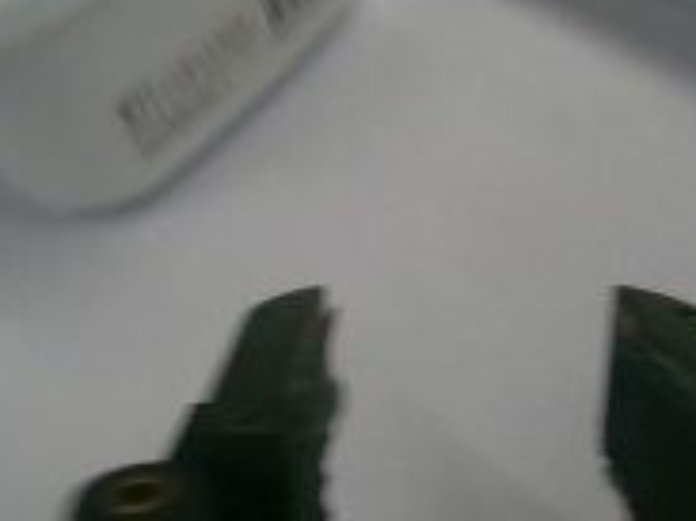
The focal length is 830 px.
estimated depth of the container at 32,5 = 0.15 metres
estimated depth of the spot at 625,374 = 0.09 metres
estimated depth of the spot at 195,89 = 0.19 metres
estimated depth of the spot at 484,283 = 0.17 metres
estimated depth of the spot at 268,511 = 0.07 metres
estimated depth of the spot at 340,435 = 0.16 metres
